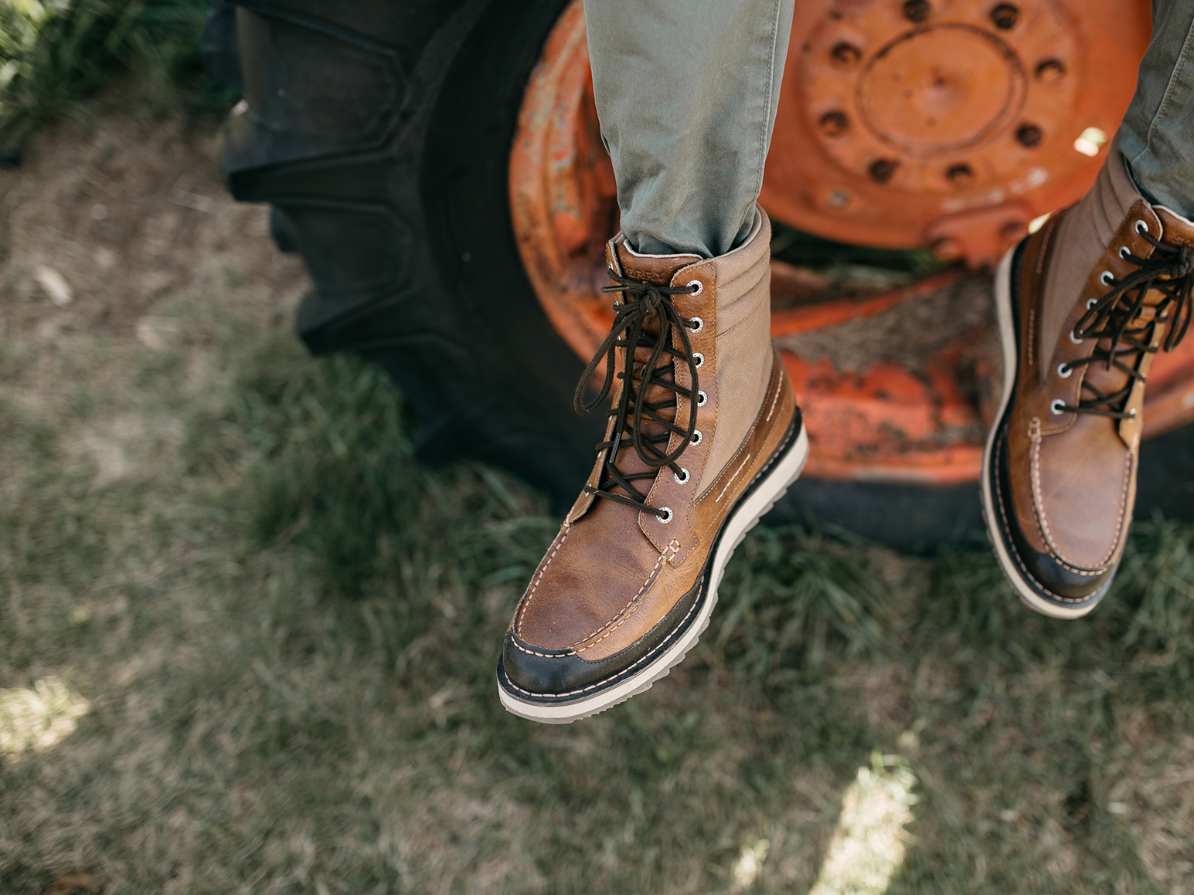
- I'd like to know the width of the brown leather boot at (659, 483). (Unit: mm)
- 101 millimetres or so.
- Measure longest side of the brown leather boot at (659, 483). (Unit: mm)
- It measures roughly 315 millimetres.
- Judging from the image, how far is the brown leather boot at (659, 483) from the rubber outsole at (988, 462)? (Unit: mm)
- 232 millimetres or so.
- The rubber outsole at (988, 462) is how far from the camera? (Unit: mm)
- Roughly 698 millimetres.
